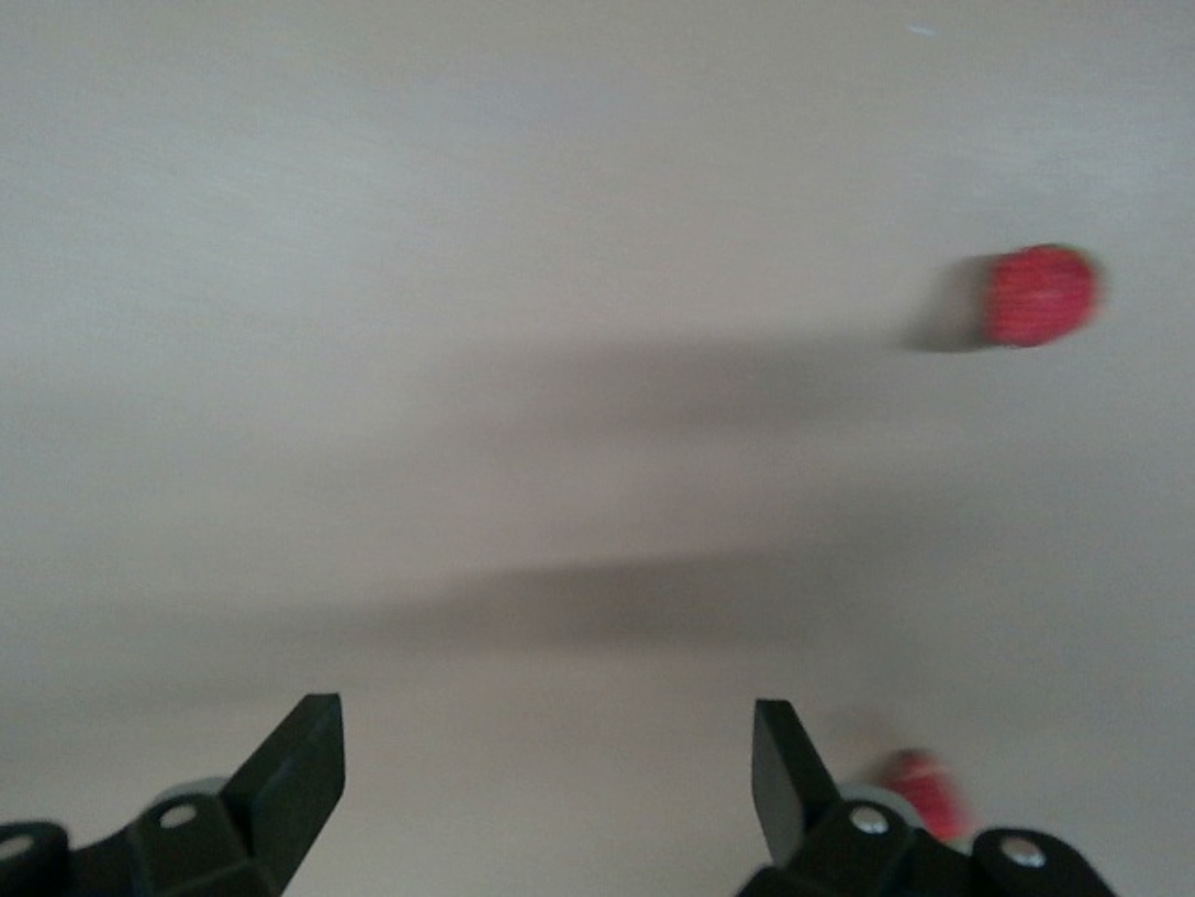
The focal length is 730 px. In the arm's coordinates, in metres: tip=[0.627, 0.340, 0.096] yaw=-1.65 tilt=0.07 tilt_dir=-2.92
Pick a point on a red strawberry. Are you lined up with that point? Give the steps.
Red strawberry: pixel (1042, 284)
Where the gripper would land: (563, 570)
Gap right in the image ≈ 0.151 m
Gap up in the image ≈ 0.097 m
Image right, in the arm's axes = (cos(yaw), sin(yaw)) = (cos(-1.65), sin(-1.65)) = (-0.079, -0.997)
Image up, in the arm's axes = (-sin(yaw), cos(yaw)) = (0.997, -0.079)
Move = gap right × image right + gap up × image up = 0.151 × (-0.079, -0.997) + 0.097 × (0.997, -0.079) = (0.085, -0.158) m
New position = tip + move = (0.627, 0.340) + (0.085, -0.158) = (0.712, 0.182) m
Distance to move = √(0.085² + (-0.158)²) = 0.179 m
Lined up (within 0.02 m)? 0.179 ≥ 0.02, so no
